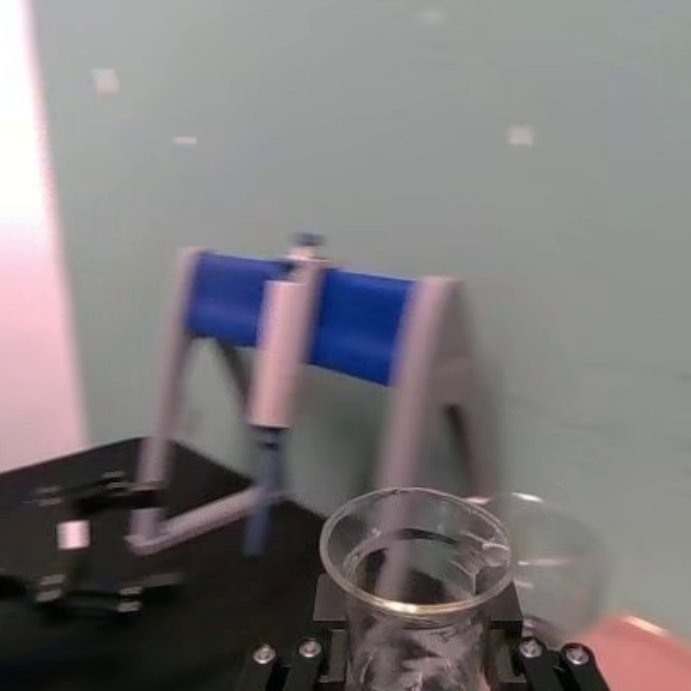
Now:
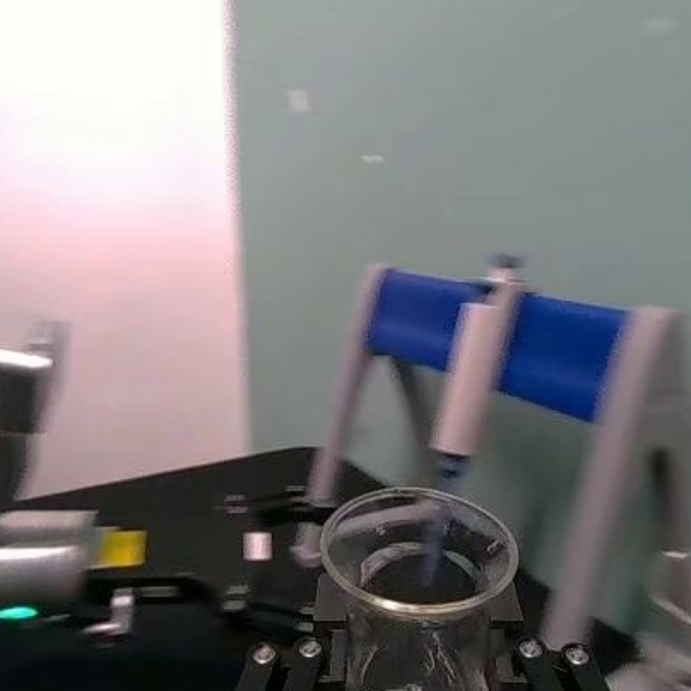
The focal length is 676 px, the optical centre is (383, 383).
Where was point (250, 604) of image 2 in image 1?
[67, 592]
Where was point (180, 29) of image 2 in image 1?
out of view
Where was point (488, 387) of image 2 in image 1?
[298, 360]
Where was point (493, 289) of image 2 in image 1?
[296, 267]
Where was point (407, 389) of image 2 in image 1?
[234, 370]
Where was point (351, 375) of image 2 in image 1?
[173, 359]
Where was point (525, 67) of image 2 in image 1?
[322, 52]
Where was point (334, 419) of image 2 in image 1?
[160, 405]
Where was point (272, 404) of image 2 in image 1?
[106, 397]
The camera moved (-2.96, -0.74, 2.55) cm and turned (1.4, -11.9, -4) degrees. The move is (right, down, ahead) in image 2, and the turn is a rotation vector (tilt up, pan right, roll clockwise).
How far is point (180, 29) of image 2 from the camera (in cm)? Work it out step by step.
Match in image 1: out of view, so can't triangulate
Depth ≈ 94.5 cm
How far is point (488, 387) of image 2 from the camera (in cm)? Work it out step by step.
Match in image 1: (298, 360)
Lens distortion: small
With the camera's turn undone = (298, 360) rotated by (-1.4, 11.9, 4) degrees = (440, 376)
Disparity in x = 440 - 488 = -48 px
Pixels from centre = 440 - 383 = 57 px
Depth = (focal length * move right - pixels from centre * move ahead) / disparity = (676 * (-2.96) - 57 * 2.55) / (-48) = (-2000.96 - 145.35) / (-48) = -2146.31 / (-48) = 44.7 cm
